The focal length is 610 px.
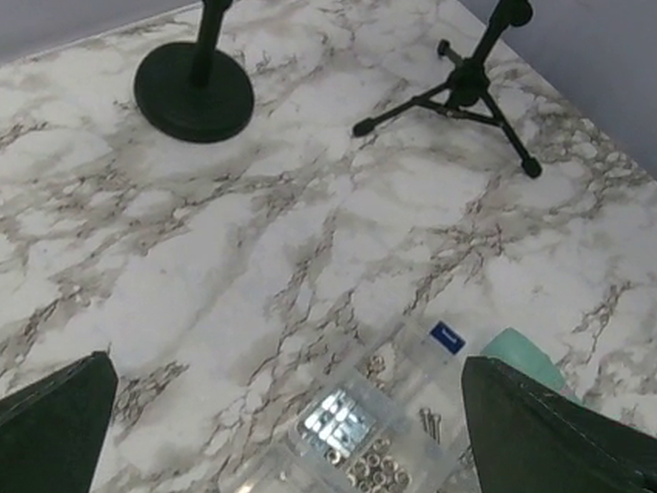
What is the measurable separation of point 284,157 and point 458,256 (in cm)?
18.5

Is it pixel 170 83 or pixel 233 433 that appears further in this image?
pixel 170 83

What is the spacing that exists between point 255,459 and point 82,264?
7.83 inches

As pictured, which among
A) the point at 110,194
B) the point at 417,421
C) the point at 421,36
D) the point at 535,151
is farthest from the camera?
the point at 421,36

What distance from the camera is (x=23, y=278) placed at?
0.440 m

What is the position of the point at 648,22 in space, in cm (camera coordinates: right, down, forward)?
(34.4, -24.0, 67.3)

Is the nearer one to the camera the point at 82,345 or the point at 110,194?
the point at 82,345

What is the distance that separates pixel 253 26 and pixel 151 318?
36.0cm

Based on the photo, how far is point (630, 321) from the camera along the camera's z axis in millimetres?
571

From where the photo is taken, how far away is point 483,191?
613 millimetres

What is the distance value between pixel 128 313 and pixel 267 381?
0.116 metres

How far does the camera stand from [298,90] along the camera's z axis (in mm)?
625

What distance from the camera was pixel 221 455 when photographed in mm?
406

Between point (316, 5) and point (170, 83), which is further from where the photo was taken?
point (316, 5)

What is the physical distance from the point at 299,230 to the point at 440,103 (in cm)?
22.0

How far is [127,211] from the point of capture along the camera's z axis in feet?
1.624

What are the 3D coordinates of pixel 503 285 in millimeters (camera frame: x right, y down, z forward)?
(160, 36, 554)

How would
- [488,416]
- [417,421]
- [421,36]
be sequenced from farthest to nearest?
1. [421,36]
2. [417,421]
3. [488,416]

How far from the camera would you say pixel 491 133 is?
2.183ft

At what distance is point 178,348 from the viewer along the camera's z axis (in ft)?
1.445

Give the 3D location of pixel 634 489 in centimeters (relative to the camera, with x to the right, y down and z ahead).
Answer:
(3.7, 2.9, 7.1)

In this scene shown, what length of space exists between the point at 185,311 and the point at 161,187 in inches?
4.76

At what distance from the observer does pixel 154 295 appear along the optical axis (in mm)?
460
